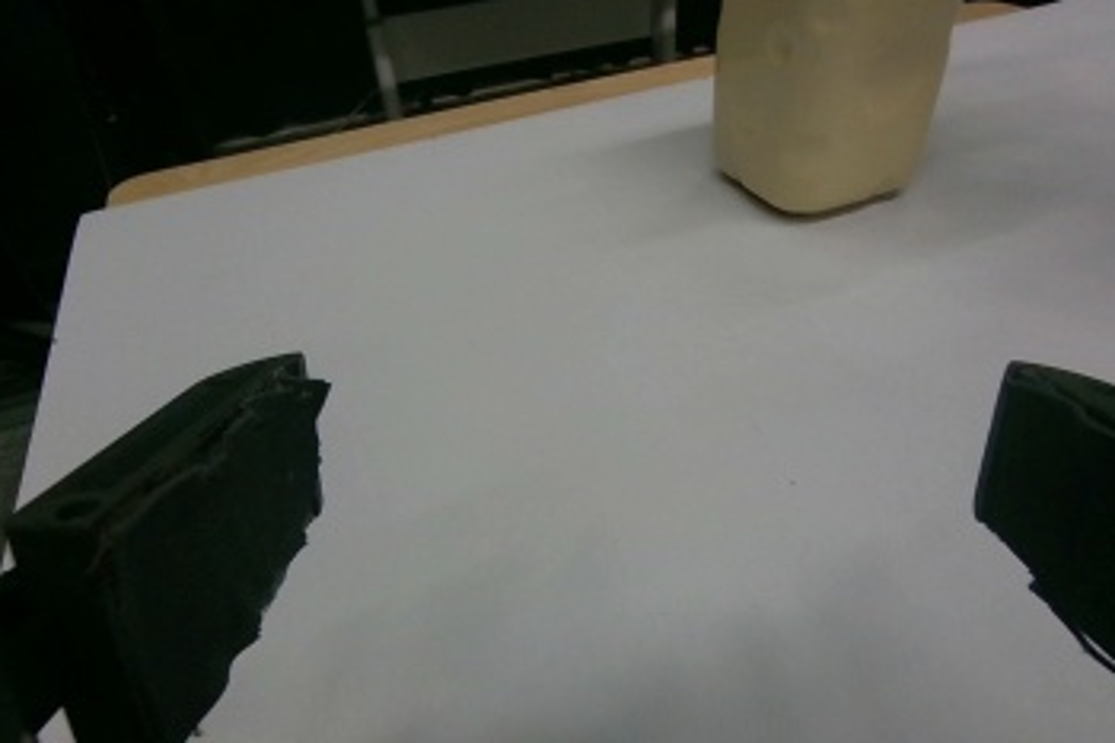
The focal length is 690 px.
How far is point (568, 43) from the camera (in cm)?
174.4
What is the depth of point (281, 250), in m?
0.336
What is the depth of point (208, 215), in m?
0.369
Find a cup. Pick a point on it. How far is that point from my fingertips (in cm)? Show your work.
Where the fingertips would meet: pixel (641, 406), depth: about 11.4 cm
Cup: pixel (829, 90), depth: about 28.9 cm
Ahead = object depth - fingertip depth = 28.9 - 11.4 = 17.5 cm
Right of the fingertips: about 9.4 cm
Down from the fingertips: about -12.1 cm
Straight-line distance = sqrt(ahead^2 + right^2 + down^2) = sqrt(17.5^2 + 9.4^2 + (-12.1)^2) = 23.3 cm
